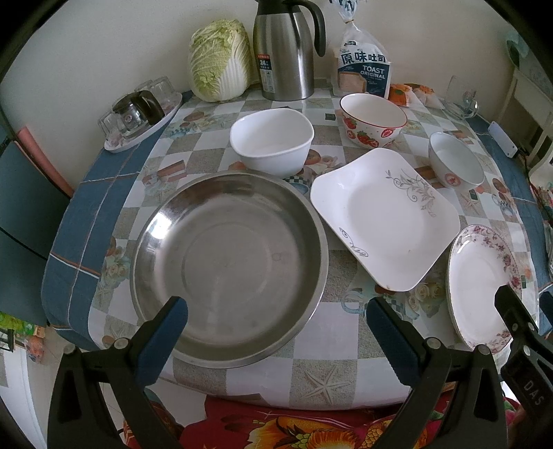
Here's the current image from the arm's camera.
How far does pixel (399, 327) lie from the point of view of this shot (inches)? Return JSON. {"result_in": 2.9}
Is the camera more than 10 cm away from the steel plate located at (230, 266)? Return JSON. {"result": true}
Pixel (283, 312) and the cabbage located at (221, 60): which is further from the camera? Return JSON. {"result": "cabbage located at (221, 60)"}
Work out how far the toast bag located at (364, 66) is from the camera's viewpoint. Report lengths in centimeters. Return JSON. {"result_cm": 30.1}
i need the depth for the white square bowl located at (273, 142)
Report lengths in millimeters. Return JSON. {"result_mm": 324}
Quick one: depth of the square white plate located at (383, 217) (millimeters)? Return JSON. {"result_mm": 243}
